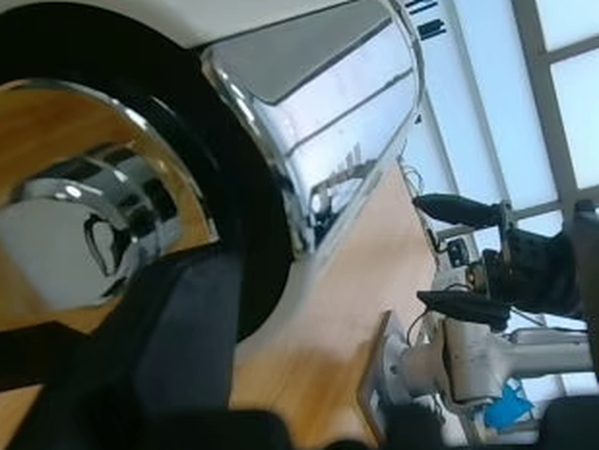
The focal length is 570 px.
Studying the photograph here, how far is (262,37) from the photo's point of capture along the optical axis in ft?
0.483

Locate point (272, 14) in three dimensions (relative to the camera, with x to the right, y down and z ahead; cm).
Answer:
(-0.6, -5.4, 15.8)

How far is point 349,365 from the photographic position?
63.8 cm

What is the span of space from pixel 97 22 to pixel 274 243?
59mm

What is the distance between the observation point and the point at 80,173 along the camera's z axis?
5.14 inches

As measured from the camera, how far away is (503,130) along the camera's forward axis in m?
2.246

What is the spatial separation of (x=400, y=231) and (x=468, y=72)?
149.5cm

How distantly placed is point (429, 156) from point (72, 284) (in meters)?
2.313

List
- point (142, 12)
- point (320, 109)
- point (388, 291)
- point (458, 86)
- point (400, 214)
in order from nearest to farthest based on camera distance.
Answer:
point (142, 12) → point (320, 109) → point (388, 291) → point (400, 214) → point (458, 86)

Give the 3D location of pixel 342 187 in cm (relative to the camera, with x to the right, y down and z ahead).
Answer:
(1.2, -1.0, 16.2)

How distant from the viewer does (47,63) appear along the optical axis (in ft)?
0.465

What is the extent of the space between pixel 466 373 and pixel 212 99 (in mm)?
563

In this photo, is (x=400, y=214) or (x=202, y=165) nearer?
(x=202, y=165)

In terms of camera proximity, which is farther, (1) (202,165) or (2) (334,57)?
(2) (334,57)

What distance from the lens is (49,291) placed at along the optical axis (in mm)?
131

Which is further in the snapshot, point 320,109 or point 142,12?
point 320,109

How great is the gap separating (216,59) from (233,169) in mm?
23

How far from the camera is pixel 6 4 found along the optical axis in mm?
139

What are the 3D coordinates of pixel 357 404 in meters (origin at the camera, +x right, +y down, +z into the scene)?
(0.064, 0.201, 0.627)

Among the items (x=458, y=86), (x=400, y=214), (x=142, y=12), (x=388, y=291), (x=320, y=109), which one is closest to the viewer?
(x=142, y=12)

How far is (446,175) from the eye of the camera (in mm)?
2353

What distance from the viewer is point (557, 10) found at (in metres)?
2.060
